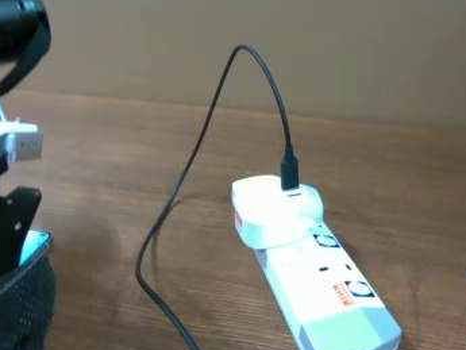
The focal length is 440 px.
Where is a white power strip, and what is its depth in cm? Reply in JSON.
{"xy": [343, 327], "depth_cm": 28.0}
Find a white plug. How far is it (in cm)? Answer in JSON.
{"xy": [277, 214], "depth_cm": 33.8}
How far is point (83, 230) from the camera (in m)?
0.398
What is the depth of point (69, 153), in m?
0.525
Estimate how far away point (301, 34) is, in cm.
60.6
